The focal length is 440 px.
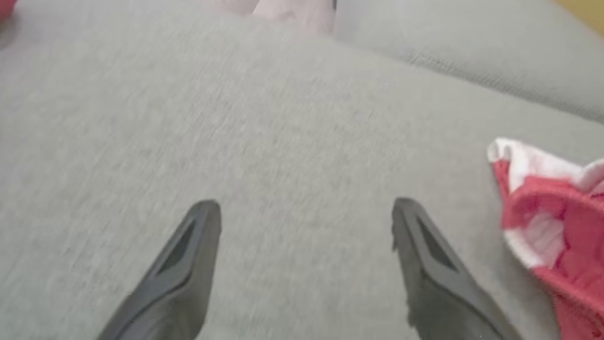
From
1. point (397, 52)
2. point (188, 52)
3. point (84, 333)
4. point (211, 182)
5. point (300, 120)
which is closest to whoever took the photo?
point (84, 333)

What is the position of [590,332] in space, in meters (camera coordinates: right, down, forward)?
(0.111, 0.063, 0.165)

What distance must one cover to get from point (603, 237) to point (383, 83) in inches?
7.42

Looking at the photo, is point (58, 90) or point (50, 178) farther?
point (58, 90)

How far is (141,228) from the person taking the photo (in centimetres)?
16.5

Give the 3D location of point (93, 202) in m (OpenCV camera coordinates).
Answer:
(-0.080, 0.013, 0.169)

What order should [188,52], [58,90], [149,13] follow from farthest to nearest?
[149,13] → [188,52] → [58,90]

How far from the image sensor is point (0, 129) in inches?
7.29

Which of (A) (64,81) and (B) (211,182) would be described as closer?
(B) (211,182)

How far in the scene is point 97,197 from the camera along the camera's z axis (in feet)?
0.56

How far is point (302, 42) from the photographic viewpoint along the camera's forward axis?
1.156 ft

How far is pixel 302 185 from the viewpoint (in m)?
0.21

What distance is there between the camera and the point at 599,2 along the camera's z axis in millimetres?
1098

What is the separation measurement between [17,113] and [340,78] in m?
0.20

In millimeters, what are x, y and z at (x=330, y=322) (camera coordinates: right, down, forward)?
(10, 54, 156)

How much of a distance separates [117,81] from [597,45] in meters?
0.88

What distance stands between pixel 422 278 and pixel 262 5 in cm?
157.5

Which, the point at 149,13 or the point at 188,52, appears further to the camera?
the point at 149,13

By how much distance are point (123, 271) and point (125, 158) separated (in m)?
0.06

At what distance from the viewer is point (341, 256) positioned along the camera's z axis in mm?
179

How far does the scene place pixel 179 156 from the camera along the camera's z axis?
200mm

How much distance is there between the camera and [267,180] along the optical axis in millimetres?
202

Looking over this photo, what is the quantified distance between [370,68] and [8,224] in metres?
0.27
